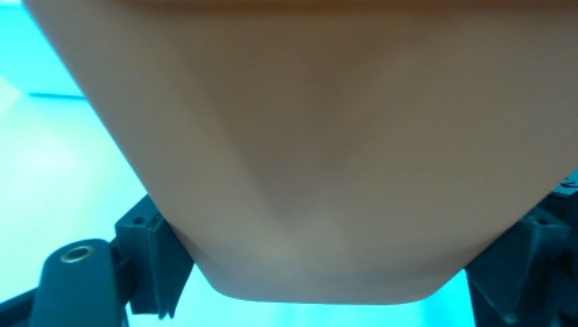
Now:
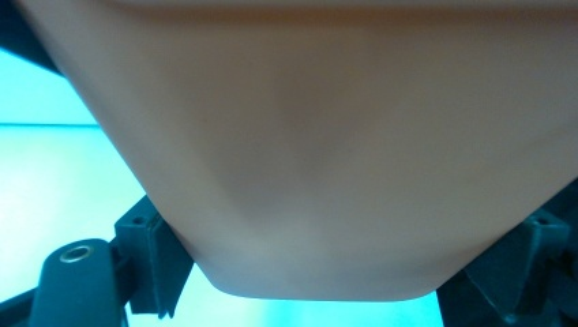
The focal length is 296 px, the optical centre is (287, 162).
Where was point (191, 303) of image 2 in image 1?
hidden
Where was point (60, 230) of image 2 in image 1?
[135, 188]
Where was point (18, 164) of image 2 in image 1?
[99, 132]
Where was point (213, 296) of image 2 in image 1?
hidden
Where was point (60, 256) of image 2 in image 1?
on the gripper
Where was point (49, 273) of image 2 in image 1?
on the gripper
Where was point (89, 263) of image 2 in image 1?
on the gripper
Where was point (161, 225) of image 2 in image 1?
on the gripper
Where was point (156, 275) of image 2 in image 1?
on the gripper
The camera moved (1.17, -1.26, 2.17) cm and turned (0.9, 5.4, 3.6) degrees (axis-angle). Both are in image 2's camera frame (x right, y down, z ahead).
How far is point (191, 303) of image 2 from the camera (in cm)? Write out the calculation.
Same point in image 1: hidden, so can't triangulate
Estimated depth ≈ 16.1 cm
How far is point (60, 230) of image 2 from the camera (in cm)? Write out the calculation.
Same point in image 1: (135, 188)
Lens distortion: small
Corrected for the turn = (135, 188) rotated by (-0.9, -5.4, -3.6) degrees = (100, 205)
Disparity in x = 100 - 60 = 40 px
Pixels from centre = 100 - 287 = -187 px
Depth = (focal length · move right - pixels from centre · move ahead) / disparity = (296 · 1.17 - (-187) · 2.17) / 40 = (346.32 - (-405.79)) / 40 = 752.11 / 40 = 18.8 cm
